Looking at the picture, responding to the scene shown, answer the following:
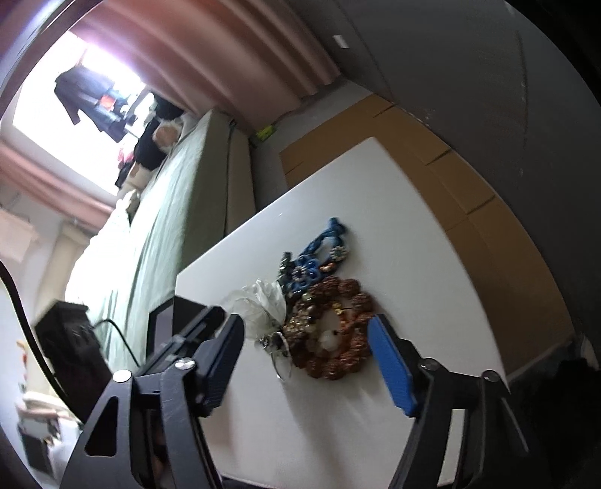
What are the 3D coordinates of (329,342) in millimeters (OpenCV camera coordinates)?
(20, 67, 179)

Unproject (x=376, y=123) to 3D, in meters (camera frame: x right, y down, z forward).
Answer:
(0.326, -0.611, 0.881)

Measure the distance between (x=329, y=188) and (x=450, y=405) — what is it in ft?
0.809

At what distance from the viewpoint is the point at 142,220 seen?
955mm

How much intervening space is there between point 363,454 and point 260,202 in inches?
44.41

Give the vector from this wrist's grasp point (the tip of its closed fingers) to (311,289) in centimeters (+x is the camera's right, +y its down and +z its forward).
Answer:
(0.6, -1.0, 7.5)

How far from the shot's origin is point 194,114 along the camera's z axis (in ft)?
3.844

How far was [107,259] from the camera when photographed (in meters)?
0.987

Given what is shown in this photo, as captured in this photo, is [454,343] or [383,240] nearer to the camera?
[454,343]

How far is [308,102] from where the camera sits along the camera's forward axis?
130.9 cm

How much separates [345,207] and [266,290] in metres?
0.118

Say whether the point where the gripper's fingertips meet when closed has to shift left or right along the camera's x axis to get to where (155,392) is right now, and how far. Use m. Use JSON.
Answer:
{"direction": "left", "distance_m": 0.057}

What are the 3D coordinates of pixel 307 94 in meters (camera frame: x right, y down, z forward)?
(0.023, -1.075, 1.245)

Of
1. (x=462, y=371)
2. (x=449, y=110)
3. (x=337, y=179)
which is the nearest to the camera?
(x=462, y=371)

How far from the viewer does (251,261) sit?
0.295 metres

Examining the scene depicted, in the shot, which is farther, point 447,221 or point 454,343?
point 447,221

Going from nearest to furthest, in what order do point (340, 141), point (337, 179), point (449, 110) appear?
1. point (337, 179)
2. point (449, 110)
3. point (340, 141)

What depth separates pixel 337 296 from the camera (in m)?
0.201

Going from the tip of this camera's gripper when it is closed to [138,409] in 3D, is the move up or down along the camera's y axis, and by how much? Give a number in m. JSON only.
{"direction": "down", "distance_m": 0.022}

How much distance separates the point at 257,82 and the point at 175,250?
1.203 meters

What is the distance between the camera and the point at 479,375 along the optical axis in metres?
0.109

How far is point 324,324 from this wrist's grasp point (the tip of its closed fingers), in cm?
7.8

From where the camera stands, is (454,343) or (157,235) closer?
(454,343)

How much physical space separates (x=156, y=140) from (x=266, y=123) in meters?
0.837

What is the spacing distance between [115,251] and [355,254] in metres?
1.453

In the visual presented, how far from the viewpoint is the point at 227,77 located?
102.6cm

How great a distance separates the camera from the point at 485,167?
479 mm
